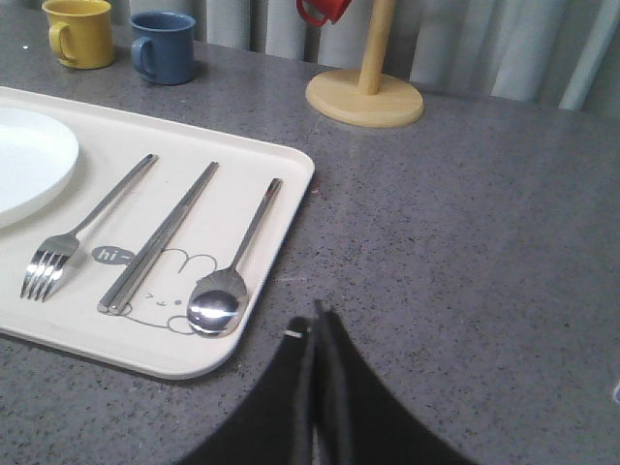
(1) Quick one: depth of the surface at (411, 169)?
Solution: approximately 48.5 cm
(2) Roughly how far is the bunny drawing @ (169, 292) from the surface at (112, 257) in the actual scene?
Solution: approximately 5.5 cm
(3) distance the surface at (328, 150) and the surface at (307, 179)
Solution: approximately 8.0 cm
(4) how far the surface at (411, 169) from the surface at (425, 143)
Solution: approximately 6.1 cm
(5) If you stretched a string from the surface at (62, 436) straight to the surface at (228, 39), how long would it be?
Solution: approximately 59.6 cm
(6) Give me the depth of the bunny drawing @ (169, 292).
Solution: approximately 32.3 cm
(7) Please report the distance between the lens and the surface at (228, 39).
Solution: approximately 70.5 cm
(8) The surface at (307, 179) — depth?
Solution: approximately 42.8 cm
